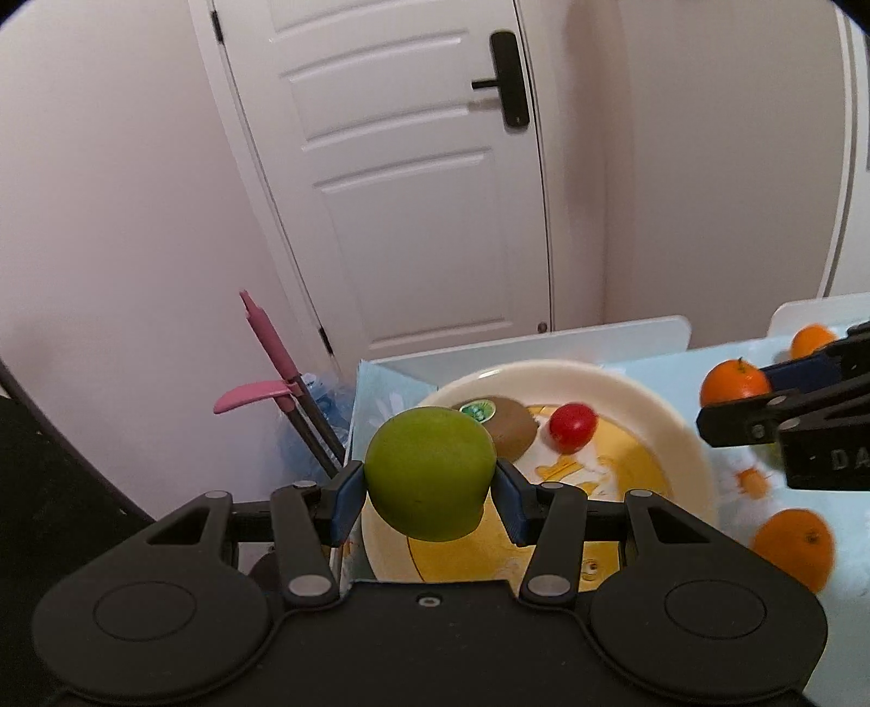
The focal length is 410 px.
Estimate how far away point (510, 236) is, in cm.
112.4
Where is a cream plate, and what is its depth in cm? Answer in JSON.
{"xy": [629, 408], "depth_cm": 24.8}
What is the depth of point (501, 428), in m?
0.238
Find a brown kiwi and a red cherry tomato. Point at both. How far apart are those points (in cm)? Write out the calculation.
Brown kiwi: at (511, 428), depth ≈ 24.1 cm
Red cherry tomato: at (572, 426), depth ≈ 24.1 cm
Gap across the image ≈ 3.9 cm
Depth gap = 24.1 - 24.1 = 0.0 cm
Straight-line distance = sqrt(gap across the image^2 + depth gap^2) = sqrt(3.9^2 + 0.0^2) = 3.9 cm
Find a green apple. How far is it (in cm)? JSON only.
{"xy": [430, 460], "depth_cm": 13.1}
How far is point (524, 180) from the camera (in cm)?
101.1
